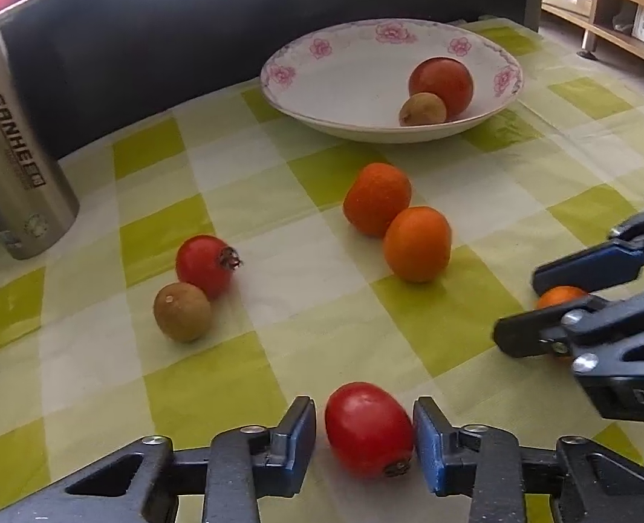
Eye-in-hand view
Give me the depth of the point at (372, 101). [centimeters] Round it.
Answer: 31cm
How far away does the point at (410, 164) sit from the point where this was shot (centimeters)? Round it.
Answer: 26cm
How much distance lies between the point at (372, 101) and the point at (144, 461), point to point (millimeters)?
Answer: 280mm
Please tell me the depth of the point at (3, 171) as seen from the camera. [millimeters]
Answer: 214mm
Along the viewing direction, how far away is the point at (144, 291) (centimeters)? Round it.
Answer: 22cm
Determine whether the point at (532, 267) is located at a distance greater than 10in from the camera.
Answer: No
